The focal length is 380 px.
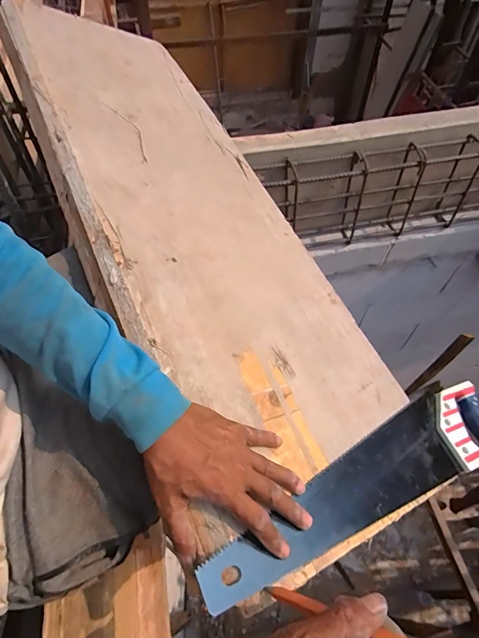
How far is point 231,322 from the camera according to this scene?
502 mm

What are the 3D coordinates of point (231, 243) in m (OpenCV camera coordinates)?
(-0.014, -0.119, 0.615)

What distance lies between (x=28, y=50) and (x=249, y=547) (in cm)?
92.1

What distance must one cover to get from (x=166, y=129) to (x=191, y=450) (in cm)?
64.5

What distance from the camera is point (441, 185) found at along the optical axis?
1109 mm

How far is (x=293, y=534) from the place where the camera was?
34.4 cm

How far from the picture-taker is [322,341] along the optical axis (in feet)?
1.785

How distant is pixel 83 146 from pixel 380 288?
40.23 inches

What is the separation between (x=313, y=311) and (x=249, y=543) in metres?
0.353

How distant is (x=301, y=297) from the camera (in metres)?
0.593

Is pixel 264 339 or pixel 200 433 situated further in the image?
pixel 264 339

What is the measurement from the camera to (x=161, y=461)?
0.317 m

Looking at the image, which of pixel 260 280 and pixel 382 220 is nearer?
pixel 260 280

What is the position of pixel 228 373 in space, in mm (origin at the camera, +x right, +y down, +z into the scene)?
(-13, 64, 439)

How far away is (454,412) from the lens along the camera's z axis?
56.2 cm

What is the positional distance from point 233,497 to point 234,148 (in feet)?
2.313

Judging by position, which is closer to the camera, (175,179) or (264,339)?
(264,339)

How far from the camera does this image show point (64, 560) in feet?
1.161

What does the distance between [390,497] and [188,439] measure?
0.837ft

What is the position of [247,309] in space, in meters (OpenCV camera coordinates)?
(0.011, -0.013, 0.532)

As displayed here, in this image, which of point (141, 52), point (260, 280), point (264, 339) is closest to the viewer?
point (264, 339)

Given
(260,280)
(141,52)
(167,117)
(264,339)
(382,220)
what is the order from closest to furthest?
(264,339)
(260,280)
(167,117)
(141,52)
(382,220)

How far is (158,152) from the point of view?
69.0 cm
